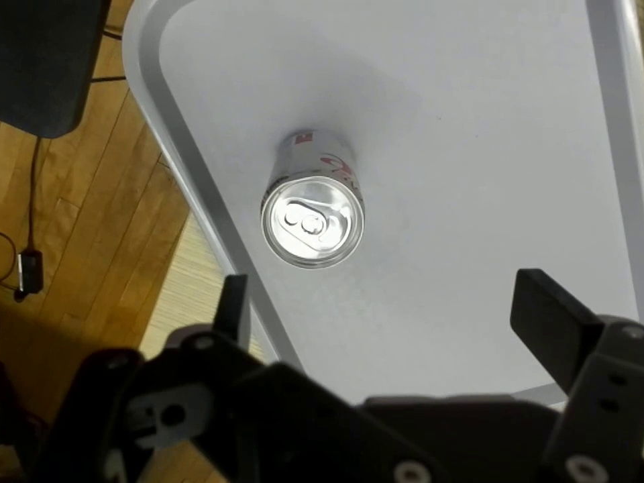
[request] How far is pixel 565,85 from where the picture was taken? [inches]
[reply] approx. 12.9 in
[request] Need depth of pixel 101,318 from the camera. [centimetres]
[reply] approx. 128.5 cm
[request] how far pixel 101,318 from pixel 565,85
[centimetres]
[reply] approx. 125.4 cm
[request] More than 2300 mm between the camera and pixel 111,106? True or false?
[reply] false
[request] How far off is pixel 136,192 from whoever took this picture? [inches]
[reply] approx. 44.8 in
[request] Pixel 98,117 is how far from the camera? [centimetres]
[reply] approx. 106.8 cm
